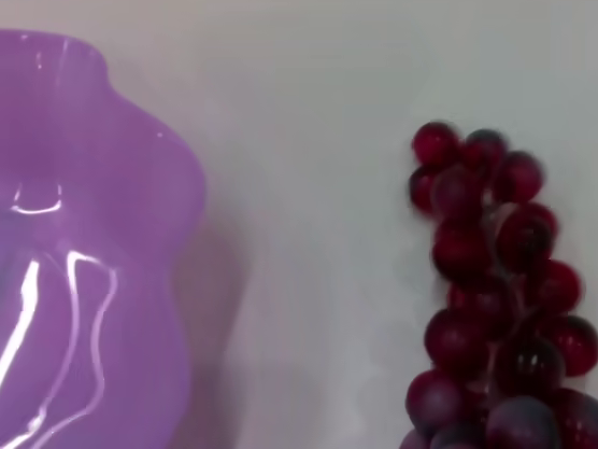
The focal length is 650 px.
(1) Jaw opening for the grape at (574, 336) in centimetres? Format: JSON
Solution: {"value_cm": 1.5}
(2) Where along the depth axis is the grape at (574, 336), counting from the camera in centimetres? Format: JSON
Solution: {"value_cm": 22.8}
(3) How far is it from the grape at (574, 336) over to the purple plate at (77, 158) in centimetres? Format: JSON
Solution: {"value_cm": 20.4}
